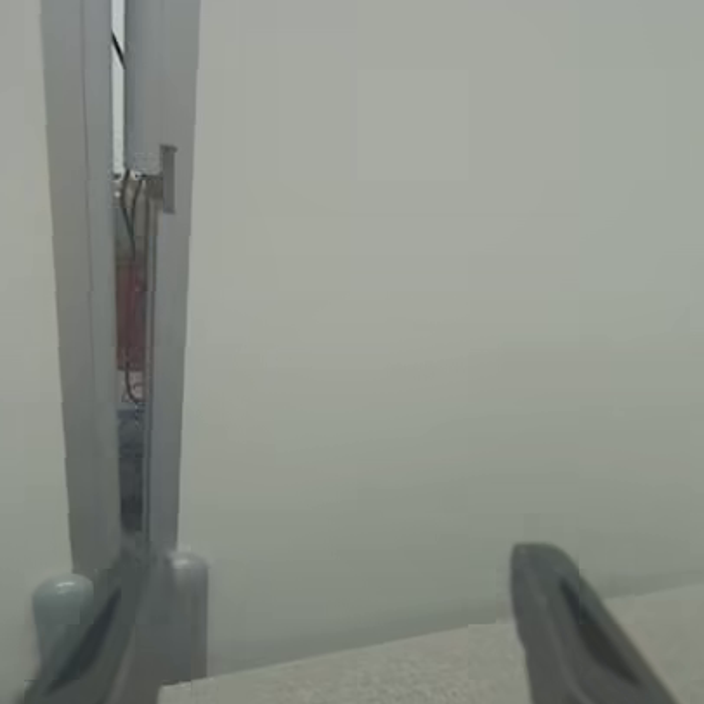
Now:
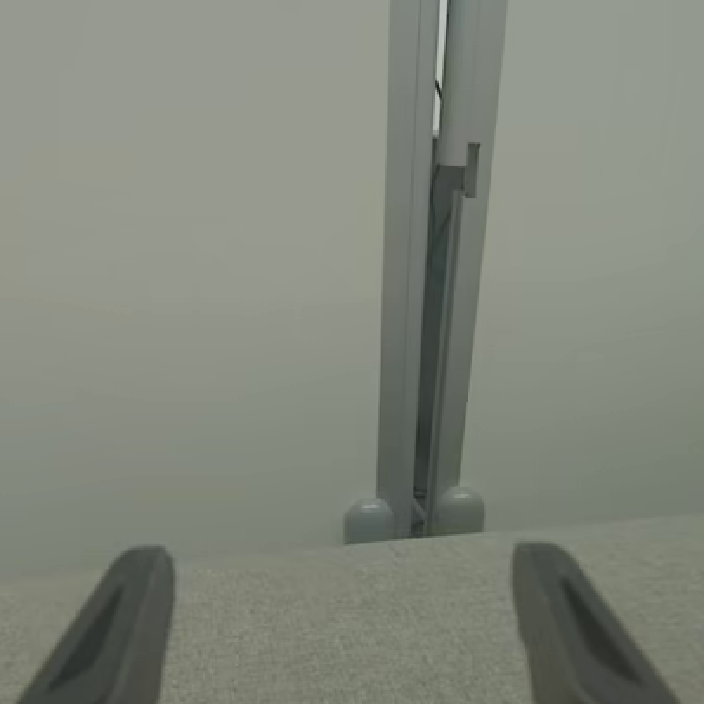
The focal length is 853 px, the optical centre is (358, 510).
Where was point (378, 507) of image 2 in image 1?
[76, 584]
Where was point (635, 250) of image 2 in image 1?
[373, 282]
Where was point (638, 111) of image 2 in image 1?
[373, 119]
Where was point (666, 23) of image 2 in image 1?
[404, 13]
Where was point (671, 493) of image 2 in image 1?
[420, 544]
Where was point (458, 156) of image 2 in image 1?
[150, 161]
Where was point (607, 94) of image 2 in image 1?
[335, 95]
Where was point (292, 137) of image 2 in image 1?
out of view
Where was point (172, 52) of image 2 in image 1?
out of view
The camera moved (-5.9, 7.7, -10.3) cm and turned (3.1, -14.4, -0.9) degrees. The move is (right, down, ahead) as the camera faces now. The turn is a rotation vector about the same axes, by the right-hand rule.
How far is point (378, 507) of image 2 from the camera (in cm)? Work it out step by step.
Match in image 1: (76, 584)
Lens distortion: small
Corrected for the turn = (76, 584) rotated by (-3.1, 14.4, 0.9) degrees = (298, 624)
Parallax in y = 624 - 507 = 117 px
Pixels from centre = 624 - 510 = 114 px
Depth = (focal length * move down - pixels from centre * move ahead) / parallax = (853 * 7.7 - 114 * (-10.3)) / 117 = (6568.1 - (-1174.2)) / 117 = 7742.3 / 117 = 66.2 cm
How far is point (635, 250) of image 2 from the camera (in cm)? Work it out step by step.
Match in image 1: (373, 282)
Lens distortion: small
Corrected for the turn = (373, 282) rotated by (-3.1, 14.4, 0.9) degrees = (595, 325)
Parallax in y = 325 - 250 = 75 px
Pixels from centre = 325 - 510 = -185 px
Depth = (focal length * move down - pixels from centre * move ahead) / parallax = (853 * 7.7 - (-185) * (-10.3)) / 75 = (6568.1 - 1905.5) / 75 = 4662.6 / 75 = 62.2 cm
